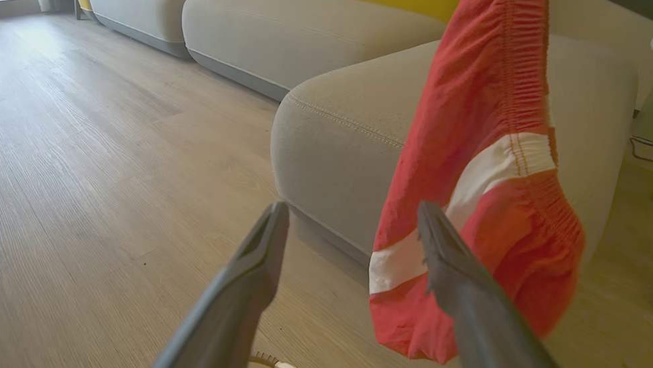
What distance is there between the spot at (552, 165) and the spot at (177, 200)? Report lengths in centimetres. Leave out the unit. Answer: 90.1
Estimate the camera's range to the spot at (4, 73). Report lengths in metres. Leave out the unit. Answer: 1.601
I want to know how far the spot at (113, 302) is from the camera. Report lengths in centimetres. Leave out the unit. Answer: 65.4
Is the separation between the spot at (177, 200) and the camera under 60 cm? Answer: no
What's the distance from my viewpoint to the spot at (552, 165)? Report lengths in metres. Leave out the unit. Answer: 0.136
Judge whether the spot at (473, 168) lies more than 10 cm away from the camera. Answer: yes
